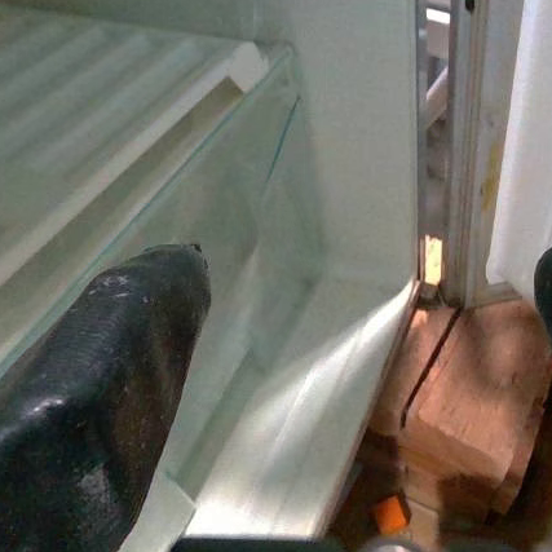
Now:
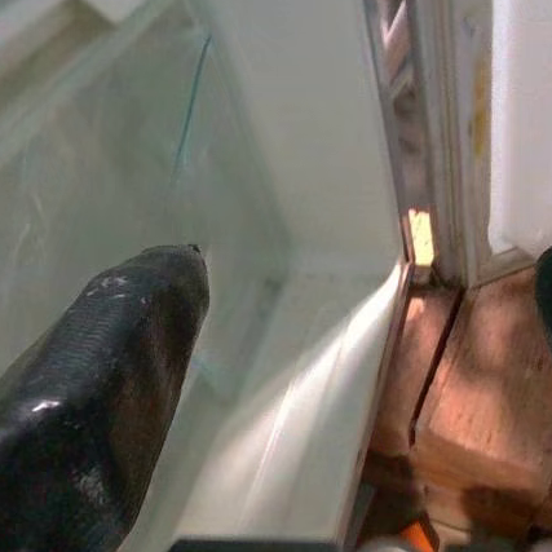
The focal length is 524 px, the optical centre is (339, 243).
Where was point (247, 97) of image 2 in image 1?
[317, 141]
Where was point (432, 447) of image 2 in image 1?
[418, 432]
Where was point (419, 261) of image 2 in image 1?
[428, 280]
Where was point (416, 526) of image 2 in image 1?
[394, 500]
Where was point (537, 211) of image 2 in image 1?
[524, 257]
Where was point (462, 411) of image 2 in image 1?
[446, 405]
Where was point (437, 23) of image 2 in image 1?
[468, 116]
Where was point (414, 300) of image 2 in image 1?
[419, 312]
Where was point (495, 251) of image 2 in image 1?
[490, 282]
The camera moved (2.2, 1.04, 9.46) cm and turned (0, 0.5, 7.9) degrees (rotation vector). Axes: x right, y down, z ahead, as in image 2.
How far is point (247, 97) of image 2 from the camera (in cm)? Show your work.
In image 1: (317, 141)
Lens distortion: small
Corrected for the turn = (317, 141) rotated by (0, -0.5, -7.9) degrees = (299, 145)
Shift in x = 299 - 247 = 52 px
Pixels from centre = 299 - 339 = -40 px
Depth = (focal length * move right - pixels from centre * move ahead) / shift = (524 * 2.2 - (-40) * 9.46) / 52 = (1152.8 - (-378.4)) / 52 = 1531.2 / 52 = 29.4 cm
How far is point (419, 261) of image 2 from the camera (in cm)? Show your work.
In image 1: (428, 280)
Lens distortion: small
Corrected for the turn = (428, 280) rotated by (0, -0.5, -7.9) degrees = (428, 268)
Shift in x = 428 - 419 = 9 px, too small to triangulate
Depth ~ 40.1 cm
